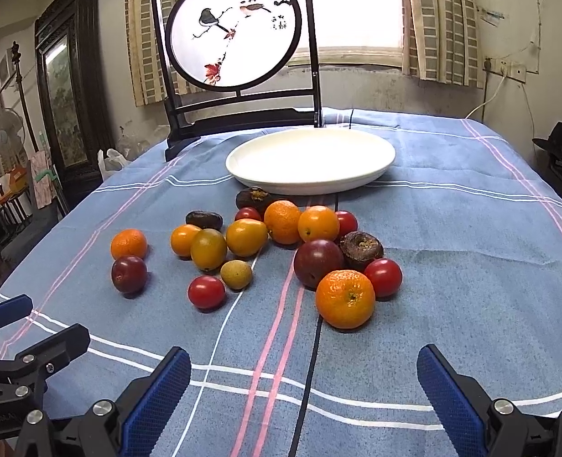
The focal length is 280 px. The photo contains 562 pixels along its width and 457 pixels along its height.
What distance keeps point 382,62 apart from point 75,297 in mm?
1275

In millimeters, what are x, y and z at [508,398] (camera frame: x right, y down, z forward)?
(147, 105, 111)

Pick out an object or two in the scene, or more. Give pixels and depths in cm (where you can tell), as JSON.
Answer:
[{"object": "mandarin", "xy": [344, 297], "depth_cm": 18.2}, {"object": "thin black cable", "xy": [305, 396]}]

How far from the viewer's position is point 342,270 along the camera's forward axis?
8.57 inches

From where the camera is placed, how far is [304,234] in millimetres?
247

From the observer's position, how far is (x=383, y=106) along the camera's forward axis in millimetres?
1120

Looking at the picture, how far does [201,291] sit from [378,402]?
0.508 feet

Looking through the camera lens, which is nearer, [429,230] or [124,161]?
[429,230]

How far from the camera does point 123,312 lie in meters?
0.23

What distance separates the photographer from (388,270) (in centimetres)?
20.4

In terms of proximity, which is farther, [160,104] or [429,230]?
[160,104]

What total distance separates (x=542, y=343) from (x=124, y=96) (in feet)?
6.30

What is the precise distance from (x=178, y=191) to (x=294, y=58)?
3.259ft

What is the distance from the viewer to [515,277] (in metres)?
0.19

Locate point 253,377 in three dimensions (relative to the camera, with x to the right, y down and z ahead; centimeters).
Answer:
(-1.9, 9.3, 16.0)

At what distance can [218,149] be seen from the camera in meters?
0.57

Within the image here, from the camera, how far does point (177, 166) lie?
54.0cm

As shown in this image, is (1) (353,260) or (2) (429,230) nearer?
(1) (353,260)
